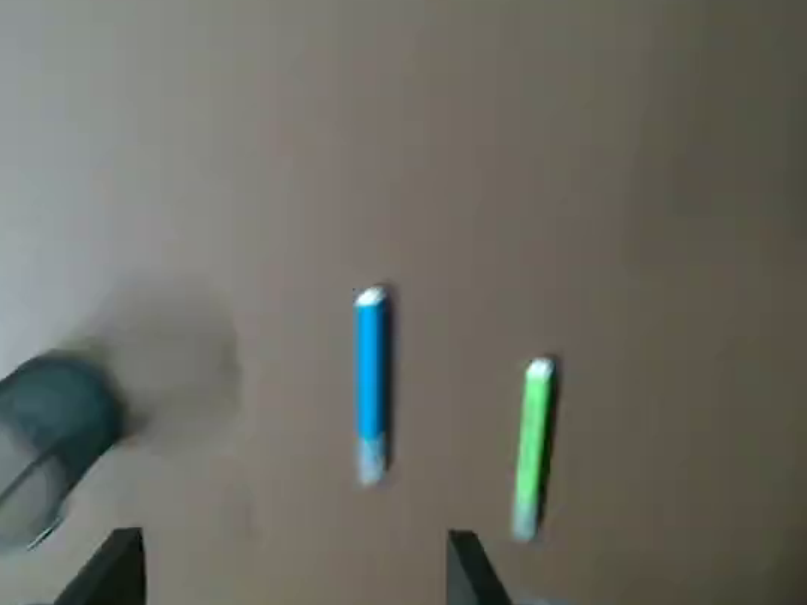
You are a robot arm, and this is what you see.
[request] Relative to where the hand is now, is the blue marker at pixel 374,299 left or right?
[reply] right
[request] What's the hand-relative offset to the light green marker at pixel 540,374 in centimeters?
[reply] right: 14.0 cm, up: 0.8 cm, forward: 21.2 cm
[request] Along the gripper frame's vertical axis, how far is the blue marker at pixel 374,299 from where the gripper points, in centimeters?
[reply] up: 5.5 cm
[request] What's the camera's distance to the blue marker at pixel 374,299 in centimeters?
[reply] 35.2 cm
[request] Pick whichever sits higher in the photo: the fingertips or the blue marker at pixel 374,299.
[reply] the blue marker at pixel 374,299
